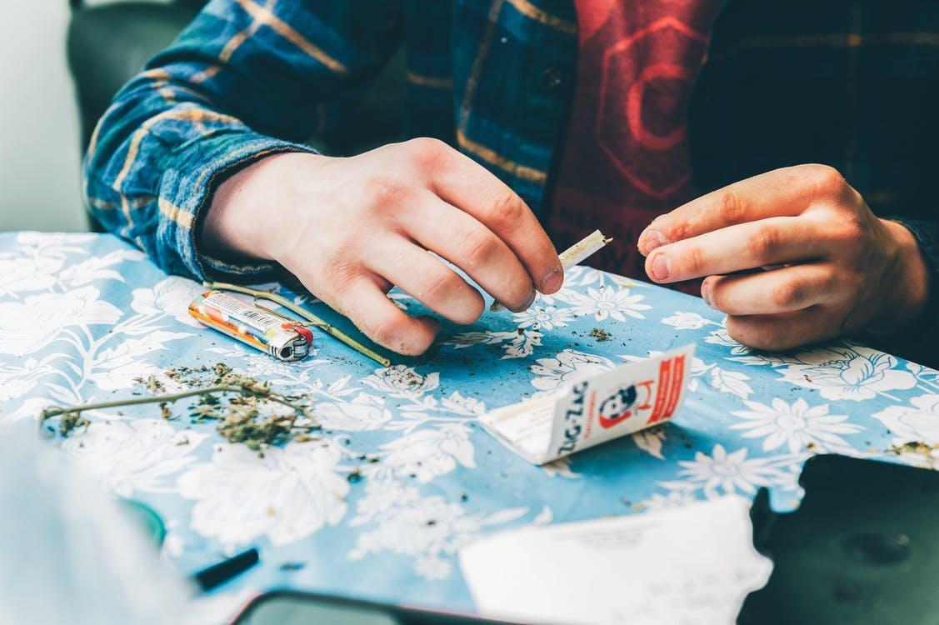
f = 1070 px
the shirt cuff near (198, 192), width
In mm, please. 83 mm
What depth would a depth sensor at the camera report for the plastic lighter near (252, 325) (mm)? 528 mm
